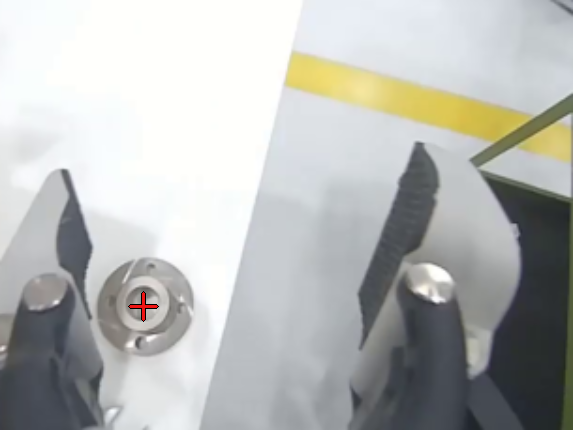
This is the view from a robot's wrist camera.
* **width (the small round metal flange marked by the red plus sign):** 6 cm
